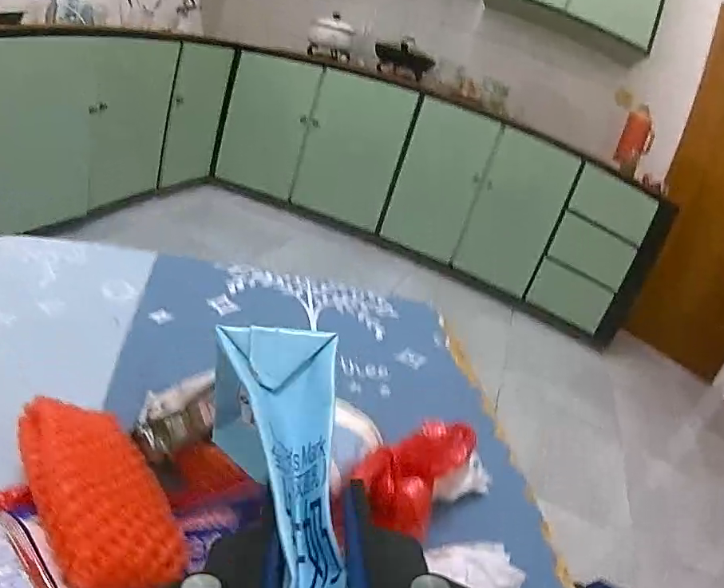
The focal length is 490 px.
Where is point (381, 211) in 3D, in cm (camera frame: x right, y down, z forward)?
(9.4, -37.9, 224.0)

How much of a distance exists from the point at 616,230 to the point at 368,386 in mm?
1871

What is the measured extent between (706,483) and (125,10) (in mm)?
3239

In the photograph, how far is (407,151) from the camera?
210.4cm

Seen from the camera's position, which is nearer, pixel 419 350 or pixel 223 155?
pixel 419 350

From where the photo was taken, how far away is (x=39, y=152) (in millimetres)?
1338

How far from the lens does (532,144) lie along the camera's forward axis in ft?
6.266

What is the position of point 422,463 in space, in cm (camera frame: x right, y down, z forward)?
(3.6, 9.7, 27.1)

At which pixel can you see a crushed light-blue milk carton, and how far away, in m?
(290, 428), 0.118 m

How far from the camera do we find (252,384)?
0.123 meters

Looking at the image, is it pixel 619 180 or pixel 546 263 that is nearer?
pixel 619 180

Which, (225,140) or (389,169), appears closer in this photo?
(389,169)

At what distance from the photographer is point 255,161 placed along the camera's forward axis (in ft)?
7.749

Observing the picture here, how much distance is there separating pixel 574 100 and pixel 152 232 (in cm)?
210.6

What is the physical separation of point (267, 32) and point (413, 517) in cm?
297.3

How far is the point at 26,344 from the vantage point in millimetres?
327

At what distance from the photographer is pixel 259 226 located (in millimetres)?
2117

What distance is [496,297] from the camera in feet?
7.190
